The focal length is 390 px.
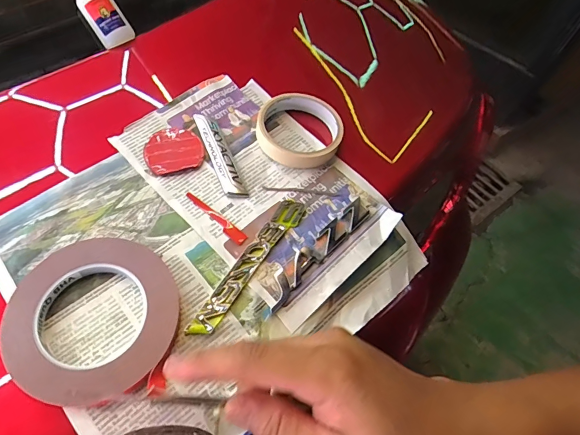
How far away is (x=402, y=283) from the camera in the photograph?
1.195 feet

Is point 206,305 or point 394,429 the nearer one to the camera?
point 394,429

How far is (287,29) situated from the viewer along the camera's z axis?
1956 mm

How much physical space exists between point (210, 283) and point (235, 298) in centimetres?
2.4

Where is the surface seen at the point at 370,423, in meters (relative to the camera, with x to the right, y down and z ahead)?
(0.037, 0.098, 0.188)

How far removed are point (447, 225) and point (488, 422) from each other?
0.671 metres

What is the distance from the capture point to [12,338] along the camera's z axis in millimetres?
262

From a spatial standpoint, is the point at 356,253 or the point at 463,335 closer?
the point at 356,253

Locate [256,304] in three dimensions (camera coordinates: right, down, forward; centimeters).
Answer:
(-2.8, 7.0, 31.4)

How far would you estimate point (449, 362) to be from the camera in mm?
1477

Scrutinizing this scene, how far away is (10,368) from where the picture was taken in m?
0.253

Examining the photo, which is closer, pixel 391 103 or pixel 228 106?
pixel 228 106

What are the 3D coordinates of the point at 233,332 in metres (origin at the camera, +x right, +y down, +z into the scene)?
(-0.045, 0.090, 0.301)

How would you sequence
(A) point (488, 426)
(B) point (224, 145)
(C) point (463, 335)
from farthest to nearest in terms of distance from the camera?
1. (C) point (463, 335)
2. (B) point (224, 145)
3. (A) point (488, 426)

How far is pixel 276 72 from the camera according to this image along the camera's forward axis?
6.328ft

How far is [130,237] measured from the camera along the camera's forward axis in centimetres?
33.2

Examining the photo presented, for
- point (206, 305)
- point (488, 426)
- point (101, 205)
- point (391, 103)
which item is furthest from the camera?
point (391, 103)

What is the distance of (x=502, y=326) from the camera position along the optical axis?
156.4cm

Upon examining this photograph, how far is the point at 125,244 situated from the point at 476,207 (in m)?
1.884

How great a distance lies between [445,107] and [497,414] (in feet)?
2.772

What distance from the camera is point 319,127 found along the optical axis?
17.72 inches

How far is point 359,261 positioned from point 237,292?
4.39 inches

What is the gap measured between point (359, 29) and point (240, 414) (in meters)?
1.383
